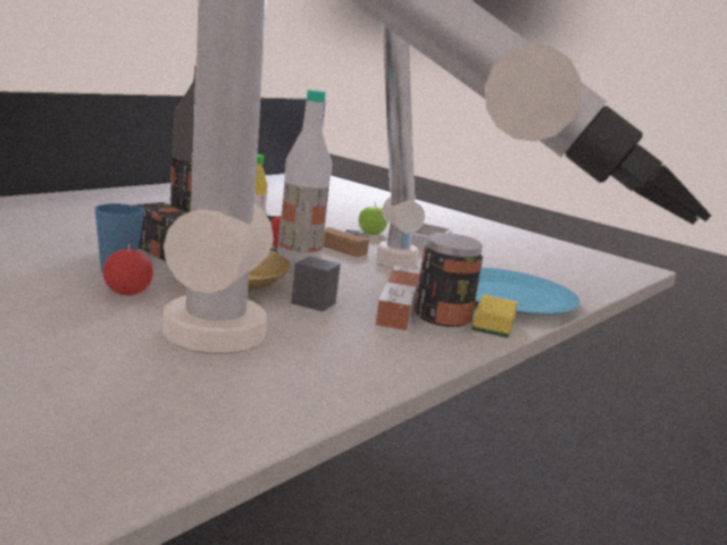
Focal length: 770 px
1. Between the bottle at 306,187 and the block at 345,242, what's the distance? Reply in plain English.
Straight line: 21.9 centimetres.
2. In this picture, how far from the camera is the block at 345,242? Reply in plain English.
Roughly 144.7 centimetres.
3. Estimate how far from the lens the jar at 449,279 is. Reply in plain English.
The depth is 111.9 centimetres.
4. For the point at 457,441 and the bottle at 306,187, whose distance to the camera is larger? Reply in plain English.
I think the point at 457,441.
5. Could you estimate how far the cup at 117,228 is from the camera? Reply in plain English.
Around 115.3 centimetres.
6. What's the depth of the point at 427,292 in this frame? Reply in plain English.
Looks like 113.9 centimetres.
